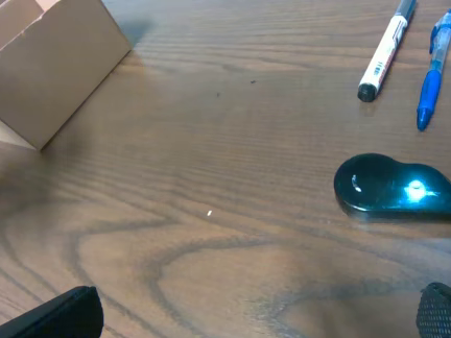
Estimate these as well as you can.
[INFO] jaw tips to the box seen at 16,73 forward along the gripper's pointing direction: 29.5 centimetres.
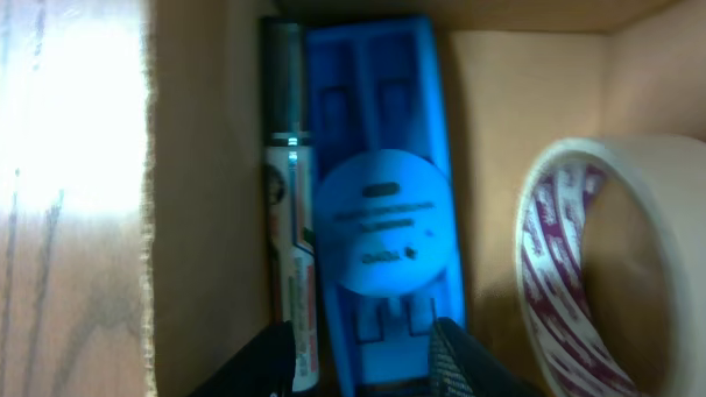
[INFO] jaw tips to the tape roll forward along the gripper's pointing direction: 1.1 centimetres.
